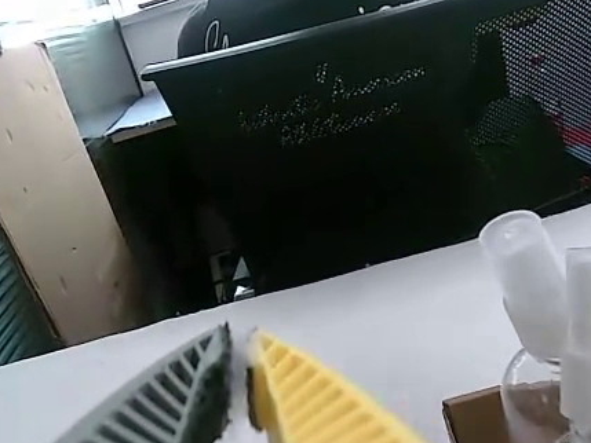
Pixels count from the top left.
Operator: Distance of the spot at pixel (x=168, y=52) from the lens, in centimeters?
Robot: roughly 192.6 cm
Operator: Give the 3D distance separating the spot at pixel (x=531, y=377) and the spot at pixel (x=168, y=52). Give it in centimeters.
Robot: roughly 187.9 cm
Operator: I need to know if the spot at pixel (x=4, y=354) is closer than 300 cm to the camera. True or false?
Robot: true
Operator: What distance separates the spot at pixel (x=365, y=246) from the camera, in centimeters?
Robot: roughly 68.4 cm
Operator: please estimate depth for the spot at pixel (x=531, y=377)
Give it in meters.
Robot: roughly 0.201 m
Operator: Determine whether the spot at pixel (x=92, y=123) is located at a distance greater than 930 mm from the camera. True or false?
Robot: true
